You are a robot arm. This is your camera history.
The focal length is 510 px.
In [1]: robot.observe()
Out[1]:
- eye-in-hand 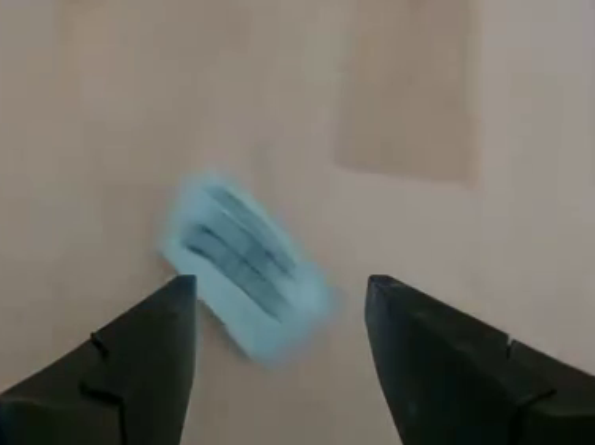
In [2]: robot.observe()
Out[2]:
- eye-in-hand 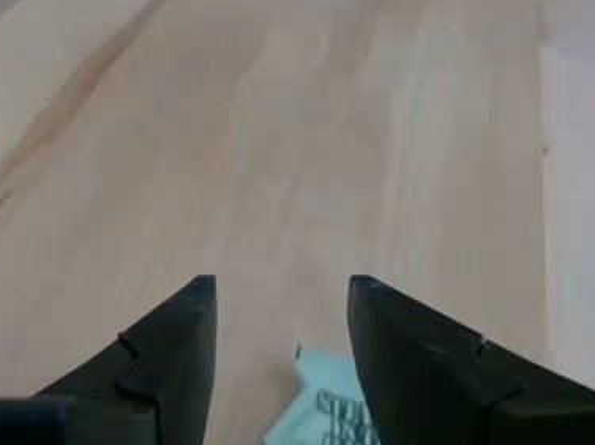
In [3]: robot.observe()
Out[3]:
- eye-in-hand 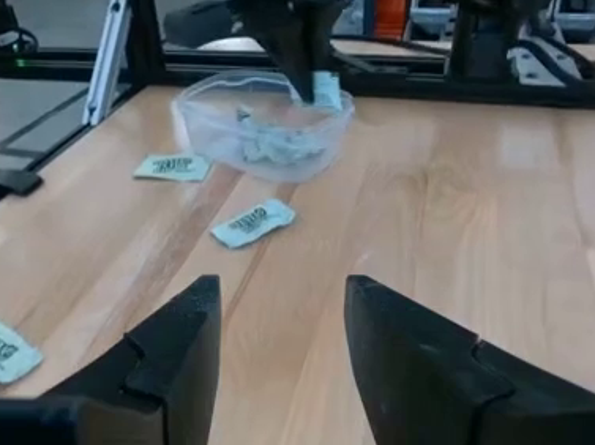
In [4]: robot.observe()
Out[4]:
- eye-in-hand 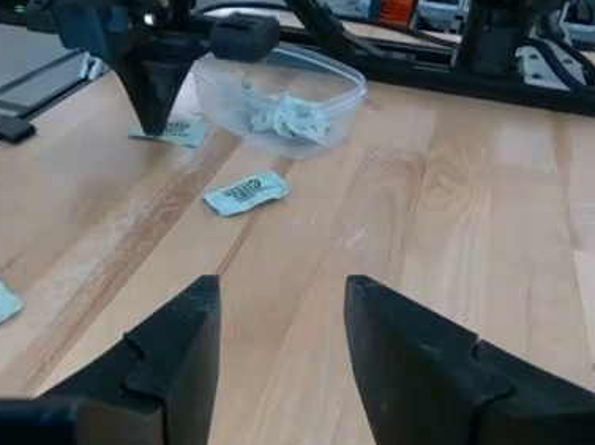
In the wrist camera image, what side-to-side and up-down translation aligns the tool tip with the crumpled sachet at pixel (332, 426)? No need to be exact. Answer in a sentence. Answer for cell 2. The move is 2 cm right and 5 cm down.
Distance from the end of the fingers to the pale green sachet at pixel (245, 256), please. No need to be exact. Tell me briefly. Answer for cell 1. Around 3 cm, I'd say.
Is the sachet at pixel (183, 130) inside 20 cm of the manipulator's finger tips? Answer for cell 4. Nope
